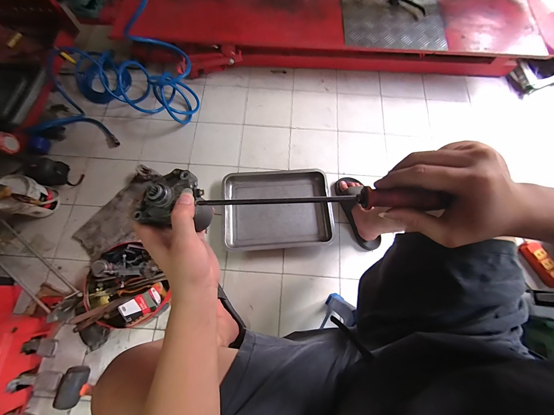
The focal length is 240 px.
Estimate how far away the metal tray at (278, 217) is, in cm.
87.0
